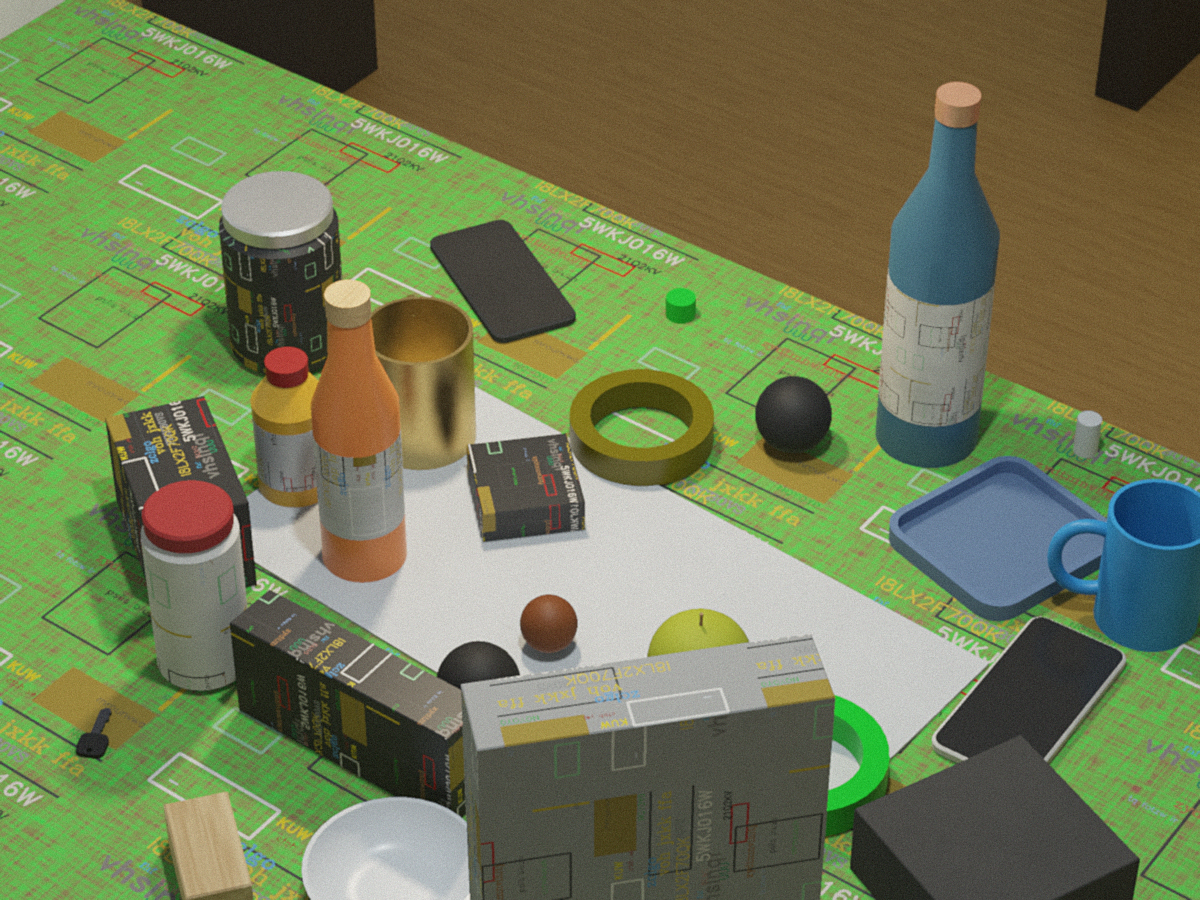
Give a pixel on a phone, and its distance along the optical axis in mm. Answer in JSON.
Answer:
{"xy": [1032, 692], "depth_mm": 1969}

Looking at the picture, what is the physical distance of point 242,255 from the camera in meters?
2.165

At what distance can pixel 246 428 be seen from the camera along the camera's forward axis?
219.1cm

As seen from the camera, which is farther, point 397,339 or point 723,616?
point 397,339

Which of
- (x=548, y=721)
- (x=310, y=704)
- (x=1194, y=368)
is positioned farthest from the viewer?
(x=1194, y=368)

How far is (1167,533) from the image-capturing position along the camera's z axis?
202.8cm

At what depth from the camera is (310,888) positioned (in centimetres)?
181.2

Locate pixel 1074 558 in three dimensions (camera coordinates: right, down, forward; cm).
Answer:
(33.5, 7.7, 207.9)

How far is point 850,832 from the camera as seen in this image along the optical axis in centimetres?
188.4

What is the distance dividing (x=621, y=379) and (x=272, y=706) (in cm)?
41.0

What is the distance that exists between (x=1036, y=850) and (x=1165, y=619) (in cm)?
26.1

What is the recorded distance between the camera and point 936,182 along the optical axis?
2.025m

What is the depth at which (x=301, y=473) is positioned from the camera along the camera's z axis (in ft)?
6.890

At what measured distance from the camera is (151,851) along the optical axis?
1871 mm

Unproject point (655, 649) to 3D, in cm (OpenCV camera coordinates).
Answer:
(3.7, 13.1, 193.8)

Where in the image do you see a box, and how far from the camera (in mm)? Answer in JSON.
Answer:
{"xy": [350, 701], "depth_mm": 1878}

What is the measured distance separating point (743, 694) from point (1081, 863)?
0.320m

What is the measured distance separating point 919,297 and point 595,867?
0.592 metres

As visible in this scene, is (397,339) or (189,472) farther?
(397,339)
